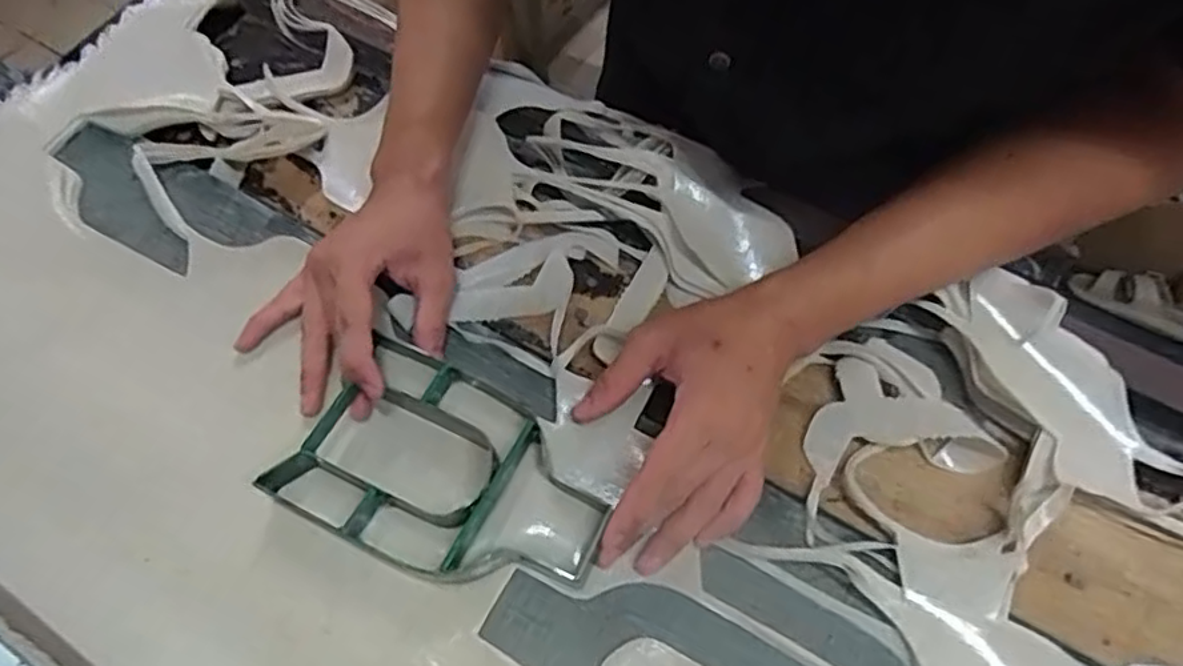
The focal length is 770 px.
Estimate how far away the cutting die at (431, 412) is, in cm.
43.0
